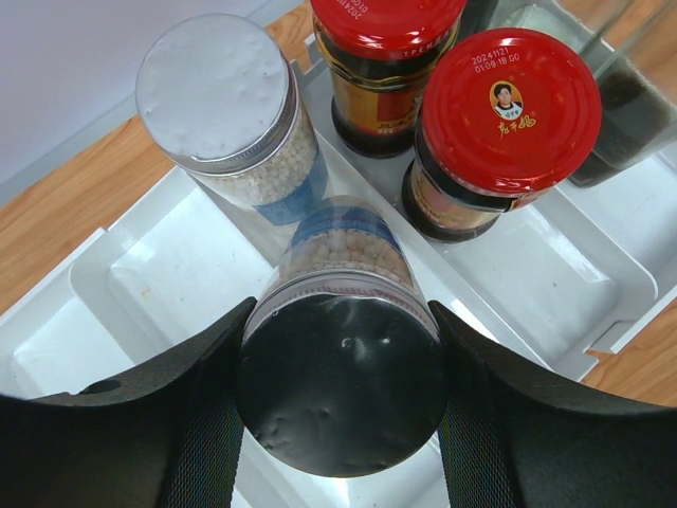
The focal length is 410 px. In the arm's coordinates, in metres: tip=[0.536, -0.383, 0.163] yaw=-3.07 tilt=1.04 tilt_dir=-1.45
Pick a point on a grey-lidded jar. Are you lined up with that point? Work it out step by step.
Grey-lidded jar: at (219, 105)
Going straight down, the gripper lands at: (342, 314)
Offset right in the picture ≈ -0.042 m
Offset up in the picture ≈ 0.071 m
Picture right, in the arm's axes = (cos(yaw), sin(yaw)) = (cos(-3.07), sin(-3.07)) = (-0.997, -0.072)
Picture up, in the arm's axes = (-sin(yaw), cos(yaw)) = (0.072, -0.997)
Move = offset right · picture right + offset up · picture up = -0.042 · (-0.997, -0.072) + 0.071 · (0.072, -0.997) = (0.047, -0.068) m
Target = tip + move = (0.536, -0.383) + (0.047, -0.068) = (0.583, -0.451) m
Distance to move = √(0.047² + (-0.068)²) = 0.083 m
Lined up (within 0.02 m)? 0.083 ≥ 0.02, so no
